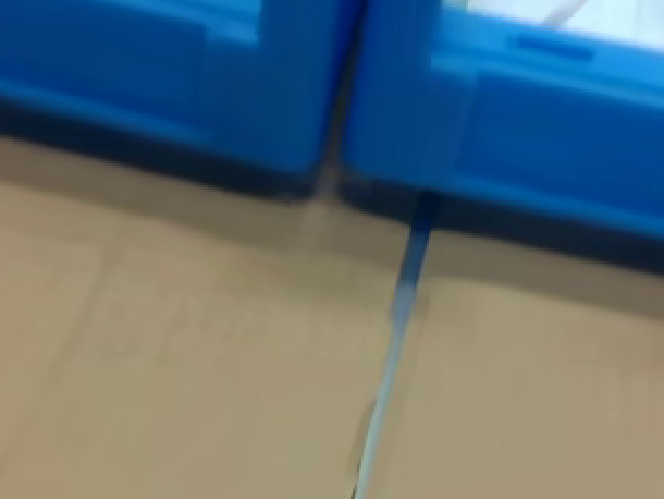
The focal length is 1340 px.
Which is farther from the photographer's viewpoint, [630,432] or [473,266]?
[473,266]

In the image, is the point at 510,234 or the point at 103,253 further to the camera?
the point at 510,234

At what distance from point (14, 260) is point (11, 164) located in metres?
0.042

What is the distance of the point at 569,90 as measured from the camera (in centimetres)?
32.4

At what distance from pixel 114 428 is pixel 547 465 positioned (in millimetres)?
95

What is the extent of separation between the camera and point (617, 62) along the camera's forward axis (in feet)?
1.075

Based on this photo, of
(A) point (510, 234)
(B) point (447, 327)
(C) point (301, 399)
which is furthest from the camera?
(A) point (510, 234)

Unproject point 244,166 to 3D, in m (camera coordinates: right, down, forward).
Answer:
(-0.024, -0.023, 0.372)

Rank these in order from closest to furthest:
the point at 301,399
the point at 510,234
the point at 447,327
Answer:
the point at 301,399
the point at 447,327
the point at 510,234

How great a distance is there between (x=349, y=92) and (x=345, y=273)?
56mm

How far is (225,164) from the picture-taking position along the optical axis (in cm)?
37.2

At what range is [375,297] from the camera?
1.100 ft

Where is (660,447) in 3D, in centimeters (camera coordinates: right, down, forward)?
(7.5, 4.5, 30.6)

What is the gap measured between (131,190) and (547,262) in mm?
111

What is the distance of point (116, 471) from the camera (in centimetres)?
27.4

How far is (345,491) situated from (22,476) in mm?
67

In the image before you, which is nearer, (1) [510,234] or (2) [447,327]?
(2) [447,327]

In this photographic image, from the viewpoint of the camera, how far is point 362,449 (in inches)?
11.42

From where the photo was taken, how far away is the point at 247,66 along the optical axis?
0.329 m

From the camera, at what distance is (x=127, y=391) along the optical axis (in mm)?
294

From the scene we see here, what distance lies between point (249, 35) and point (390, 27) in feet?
0.111

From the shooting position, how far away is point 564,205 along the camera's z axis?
13.60 inches

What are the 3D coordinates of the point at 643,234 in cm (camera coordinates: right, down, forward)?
(8.4, -0.4, 37.0)
